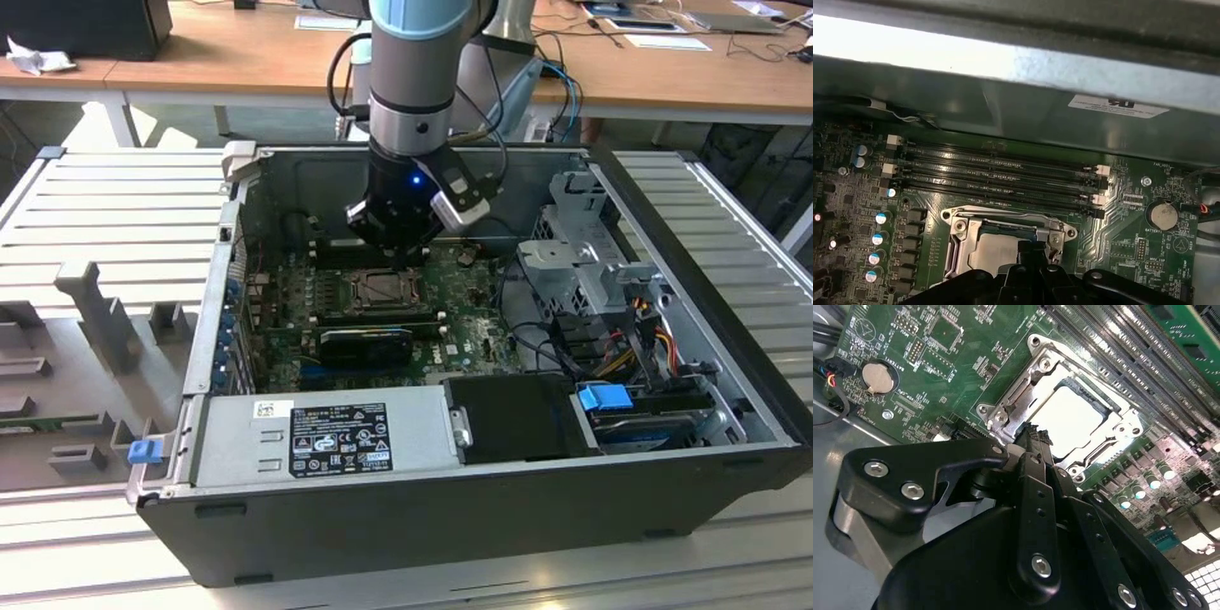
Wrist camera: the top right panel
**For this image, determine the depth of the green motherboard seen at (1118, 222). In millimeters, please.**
190mm.

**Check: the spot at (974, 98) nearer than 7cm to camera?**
No.

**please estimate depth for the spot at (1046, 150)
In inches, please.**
7.5in.

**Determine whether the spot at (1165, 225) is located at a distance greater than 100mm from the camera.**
Yes.

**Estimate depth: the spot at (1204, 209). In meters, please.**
0.170m.

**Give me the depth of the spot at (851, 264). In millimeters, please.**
184mm.

